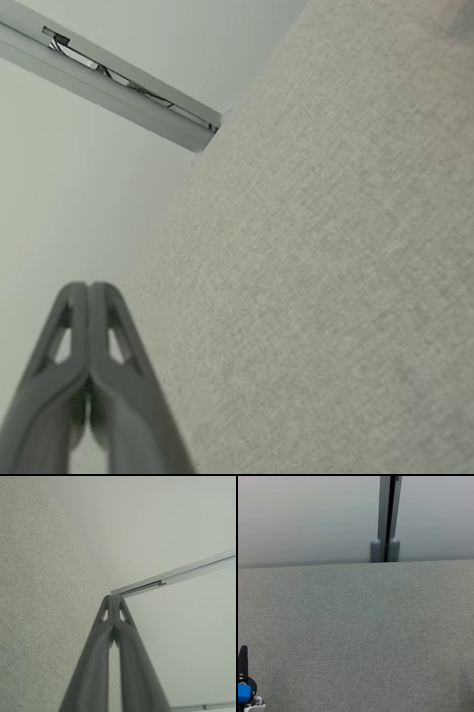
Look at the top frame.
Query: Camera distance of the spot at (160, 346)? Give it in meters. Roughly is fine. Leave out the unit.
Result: 0.32
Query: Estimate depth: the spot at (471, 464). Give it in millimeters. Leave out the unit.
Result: 159
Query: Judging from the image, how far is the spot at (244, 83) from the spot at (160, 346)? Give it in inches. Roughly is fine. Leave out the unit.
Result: 18
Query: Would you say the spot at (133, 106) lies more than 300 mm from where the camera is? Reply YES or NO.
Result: YES
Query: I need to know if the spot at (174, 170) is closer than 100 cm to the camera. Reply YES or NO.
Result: YES
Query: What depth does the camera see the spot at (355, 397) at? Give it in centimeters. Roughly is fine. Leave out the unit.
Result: 19
